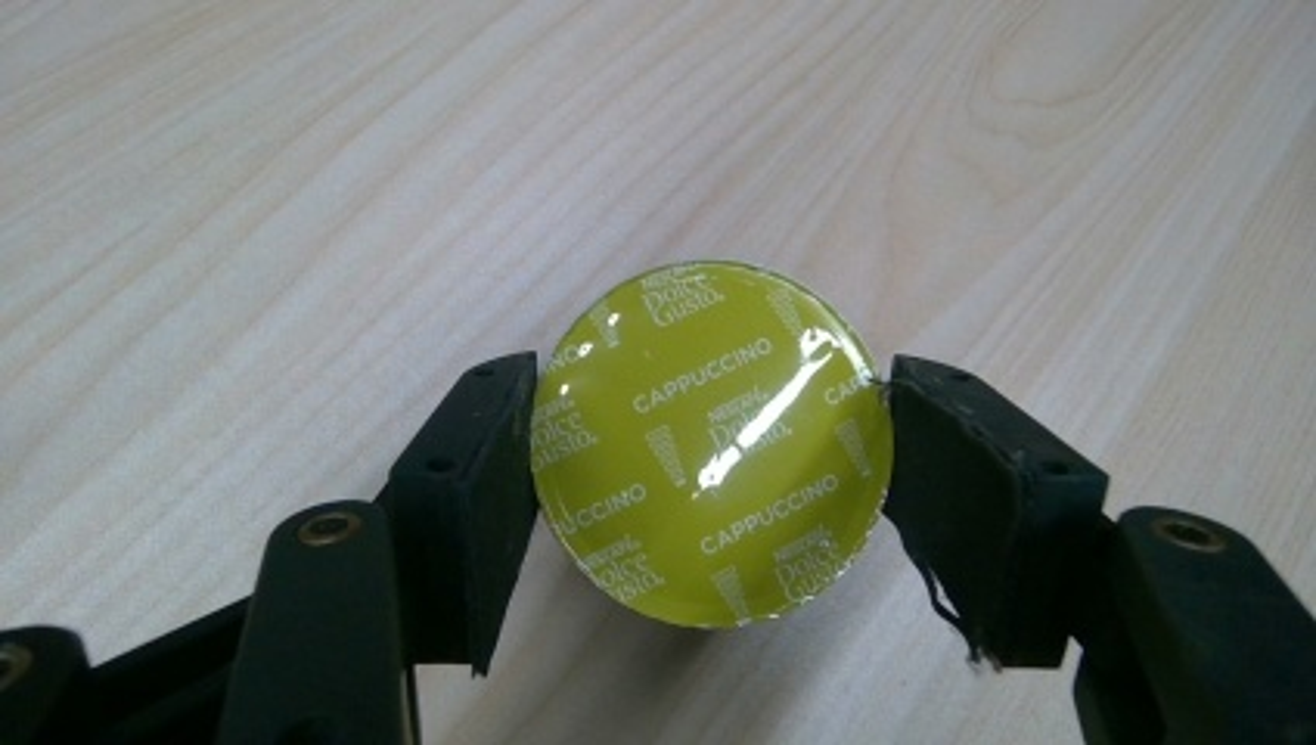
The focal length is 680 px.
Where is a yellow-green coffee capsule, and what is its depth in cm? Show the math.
Pixel: (709, 429)
Edges: (583, 316), (840, 573)
Size in pixels = sqrt((840 - 583)^2 + (573 - 316)^2) = 363 px
Actual size: about 4.6 cm
Depth = focal length * actual size / size in pixels = 680 * 4.6 / 363 = 8.6 cm
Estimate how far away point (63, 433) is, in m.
0.127
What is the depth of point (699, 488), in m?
0.083
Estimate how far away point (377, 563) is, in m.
0.061
